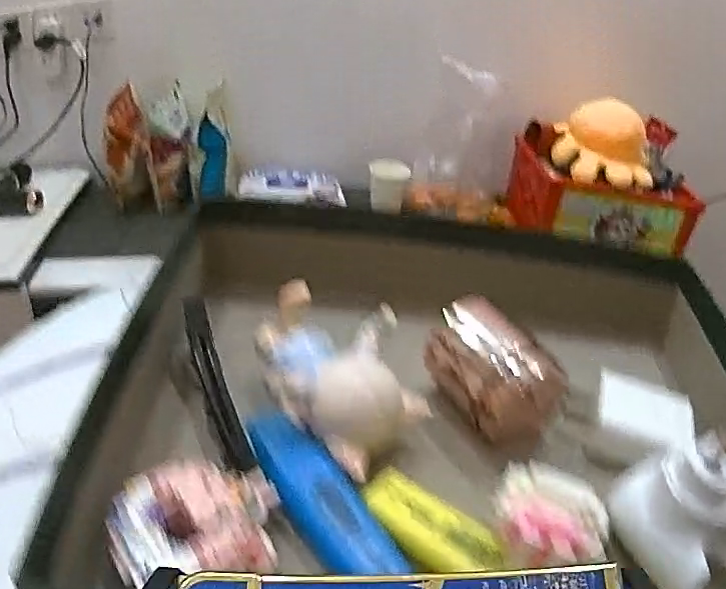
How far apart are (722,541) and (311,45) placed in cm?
105.6

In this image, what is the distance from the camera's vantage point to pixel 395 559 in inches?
7.98

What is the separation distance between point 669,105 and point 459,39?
0.463m

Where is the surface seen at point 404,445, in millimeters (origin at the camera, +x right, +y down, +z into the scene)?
(18, 66, 263)

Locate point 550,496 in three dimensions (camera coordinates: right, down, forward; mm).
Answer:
(69, 72, 209)

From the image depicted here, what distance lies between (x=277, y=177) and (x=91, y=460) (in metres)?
1.010

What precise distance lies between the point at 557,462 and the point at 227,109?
1.025m

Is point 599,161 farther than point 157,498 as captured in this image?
Yes

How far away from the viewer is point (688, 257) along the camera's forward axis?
1.356m

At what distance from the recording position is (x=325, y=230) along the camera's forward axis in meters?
0.334

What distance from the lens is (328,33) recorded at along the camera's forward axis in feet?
3.470

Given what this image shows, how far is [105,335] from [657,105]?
1186mm

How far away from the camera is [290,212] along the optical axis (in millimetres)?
331

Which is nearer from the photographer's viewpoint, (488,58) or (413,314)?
(413,314)

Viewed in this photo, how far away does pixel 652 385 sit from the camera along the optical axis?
31.7cm

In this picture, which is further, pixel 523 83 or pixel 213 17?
pixel 523 83

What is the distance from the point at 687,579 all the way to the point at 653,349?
0.181 m

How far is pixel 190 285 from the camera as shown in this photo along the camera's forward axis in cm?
31.7

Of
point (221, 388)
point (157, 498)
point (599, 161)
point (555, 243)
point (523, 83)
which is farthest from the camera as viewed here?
point (523, 83)

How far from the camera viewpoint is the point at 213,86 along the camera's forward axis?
104.0cm

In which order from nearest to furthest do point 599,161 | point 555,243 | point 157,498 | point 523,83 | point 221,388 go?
point 157,498
point 221,388
point 555,243
point 599,161
point 523,83

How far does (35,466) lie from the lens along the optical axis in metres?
0.235

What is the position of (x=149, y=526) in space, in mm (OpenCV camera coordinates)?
(-75, 77, 192)
